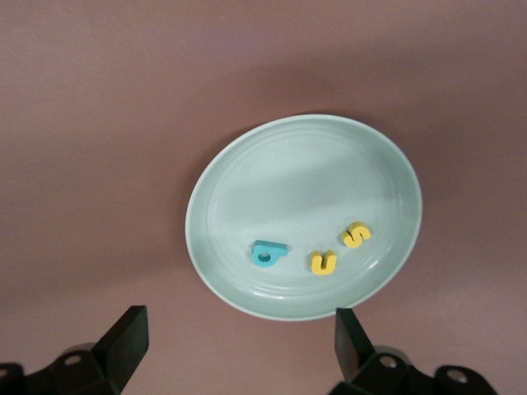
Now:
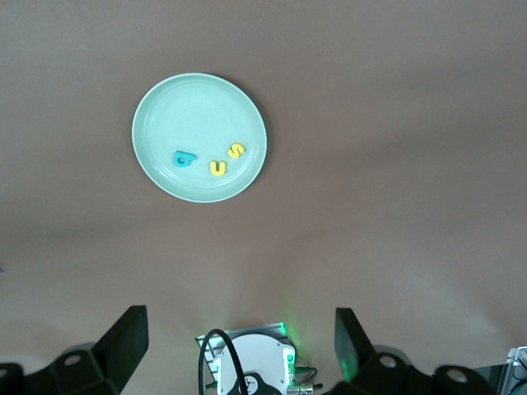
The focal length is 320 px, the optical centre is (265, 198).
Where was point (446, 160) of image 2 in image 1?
out of view
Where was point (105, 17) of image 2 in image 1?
[134, 14]
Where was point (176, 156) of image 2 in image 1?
[256, 251]
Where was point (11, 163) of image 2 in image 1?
out of view
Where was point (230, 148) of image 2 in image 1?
[346, 231]
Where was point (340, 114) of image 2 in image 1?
out of view
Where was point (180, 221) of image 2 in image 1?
[253, 341]
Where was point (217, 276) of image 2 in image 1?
out of view
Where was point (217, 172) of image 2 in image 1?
[323, 270]
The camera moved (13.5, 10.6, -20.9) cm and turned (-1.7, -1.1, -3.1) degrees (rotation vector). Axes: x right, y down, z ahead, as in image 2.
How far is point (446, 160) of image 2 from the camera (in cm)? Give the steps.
In image 1: out of view, so can't triangulate
Depth by eye ≈ 52.7 cm
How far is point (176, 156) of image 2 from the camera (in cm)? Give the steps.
In image 1: (256, 251)
Lens distortion: small
Without the rotation = (256, 251) rotated by (1.7, 1.1, 3.1) degrees = (260, 241)
Shift in y = 241 − 156 = 85 px
Pixels from centre = 241 − 198 = 43 px
Depth = (focal length × move down − pixels from centre × move ahead) / shift = (320 × 10.6 − 43 × (-20.9)) / 85 = (3392 − (-898.7)) / 85 = 4290.7 / 85 = 50.5 cm
